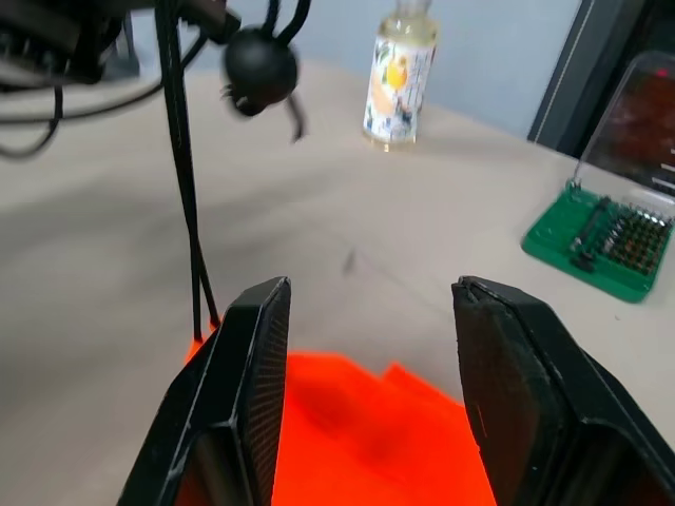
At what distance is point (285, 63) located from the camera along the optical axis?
109 millimetres

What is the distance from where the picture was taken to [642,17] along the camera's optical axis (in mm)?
620

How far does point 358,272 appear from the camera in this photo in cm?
32.6

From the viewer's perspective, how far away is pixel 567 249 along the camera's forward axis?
1.171ft

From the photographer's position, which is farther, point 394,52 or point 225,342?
point 394,52

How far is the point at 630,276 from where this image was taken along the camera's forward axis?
1.101 ft

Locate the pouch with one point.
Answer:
(360,432)

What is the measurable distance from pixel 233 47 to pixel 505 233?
34.6 cm

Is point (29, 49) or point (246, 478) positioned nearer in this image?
point (246, 478)

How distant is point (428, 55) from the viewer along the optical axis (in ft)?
1.469

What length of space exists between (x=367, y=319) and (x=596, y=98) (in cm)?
63.6

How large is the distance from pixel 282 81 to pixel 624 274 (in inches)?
13.59

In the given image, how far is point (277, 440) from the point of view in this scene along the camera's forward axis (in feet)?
0.254

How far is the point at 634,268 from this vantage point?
343 mm

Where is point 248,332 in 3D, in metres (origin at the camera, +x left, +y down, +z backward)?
(0.015, 0.013, -0.070)

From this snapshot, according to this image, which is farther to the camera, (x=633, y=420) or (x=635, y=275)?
(x=635, y=275)

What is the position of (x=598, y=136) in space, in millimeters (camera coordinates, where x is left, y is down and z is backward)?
(-257, -114, -403)

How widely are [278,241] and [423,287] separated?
0.399 ft
